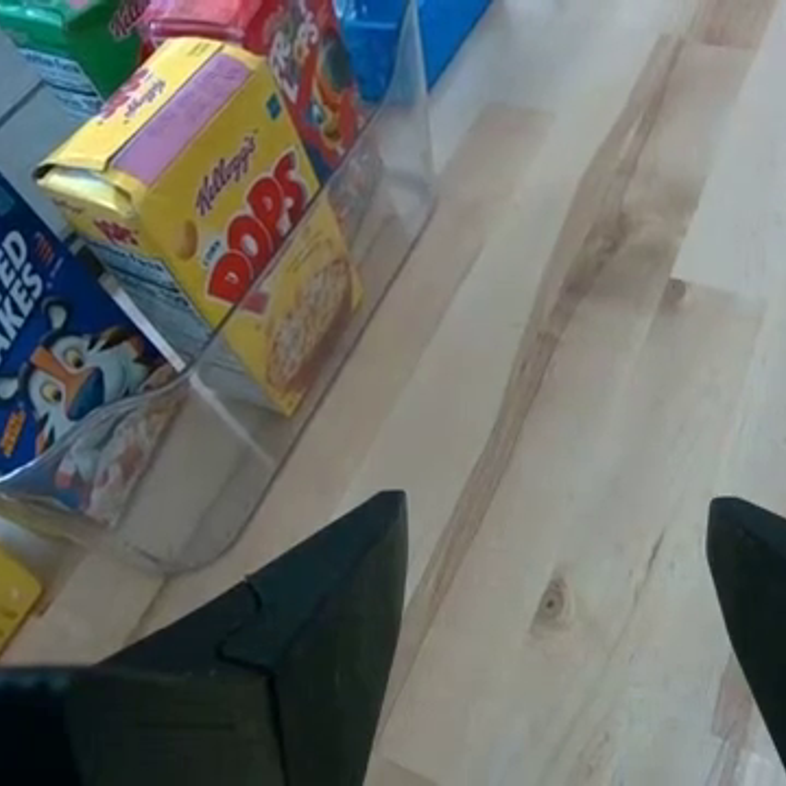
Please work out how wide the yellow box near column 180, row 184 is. 7.8 centimetres.
